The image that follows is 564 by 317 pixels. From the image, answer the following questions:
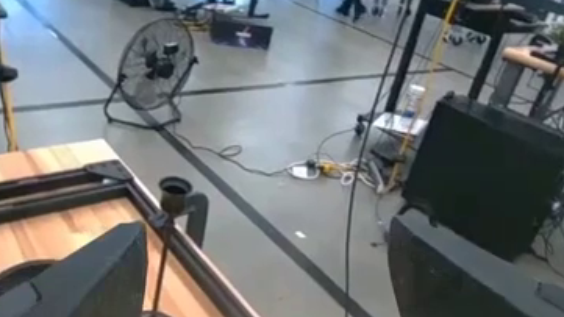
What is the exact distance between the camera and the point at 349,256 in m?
2.21

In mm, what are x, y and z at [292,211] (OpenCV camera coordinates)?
(43, 249, 2402)

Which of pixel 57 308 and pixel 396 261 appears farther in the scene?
pixel 396 261

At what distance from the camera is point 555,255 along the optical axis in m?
2.58

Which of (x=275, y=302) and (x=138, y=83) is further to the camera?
(x=138, y=83)

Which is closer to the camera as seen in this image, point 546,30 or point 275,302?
point 275,302

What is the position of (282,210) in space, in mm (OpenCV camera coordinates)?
(-8, 241, 2394)

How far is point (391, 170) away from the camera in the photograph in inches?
110.45

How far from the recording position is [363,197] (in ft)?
8.73

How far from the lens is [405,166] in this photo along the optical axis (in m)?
2.85

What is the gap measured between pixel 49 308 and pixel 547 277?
269.2 centimetres

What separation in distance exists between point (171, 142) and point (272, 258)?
978mm

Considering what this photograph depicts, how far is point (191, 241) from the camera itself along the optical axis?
0.69 metres

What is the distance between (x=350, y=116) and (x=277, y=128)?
0.66 m

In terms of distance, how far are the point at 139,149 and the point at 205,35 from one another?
2189 mm

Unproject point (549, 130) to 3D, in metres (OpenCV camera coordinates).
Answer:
(1.198, -0.128, 2.431)

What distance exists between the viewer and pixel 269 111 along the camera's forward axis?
3.34 m

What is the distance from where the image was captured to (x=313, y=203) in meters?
2.50

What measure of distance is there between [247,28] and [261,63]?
0.46 m

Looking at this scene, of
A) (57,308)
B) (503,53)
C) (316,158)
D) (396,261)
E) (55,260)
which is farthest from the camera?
(316,158)

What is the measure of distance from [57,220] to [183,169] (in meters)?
1.82

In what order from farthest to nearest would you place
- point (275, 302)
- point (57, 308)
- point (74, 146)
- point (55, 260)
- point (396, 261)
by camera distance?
1. point (275, 302)
2. point (74, 146)
3. point (55, 260)
4. point (396, 261)
5. point (57, 308)

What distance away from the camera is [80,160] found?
81.2 centimetres
